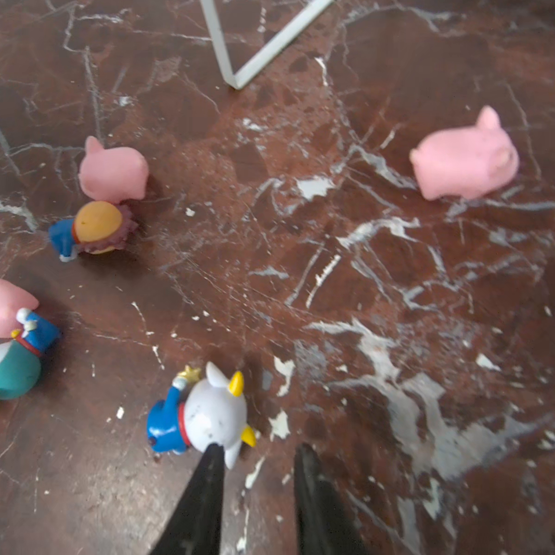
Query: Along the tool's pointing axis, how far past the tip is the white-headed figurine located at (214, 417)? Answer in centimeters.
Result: approx. 3.0 cm
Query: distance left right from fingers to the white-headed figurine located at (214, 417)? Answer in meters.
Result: left: 0.016 m
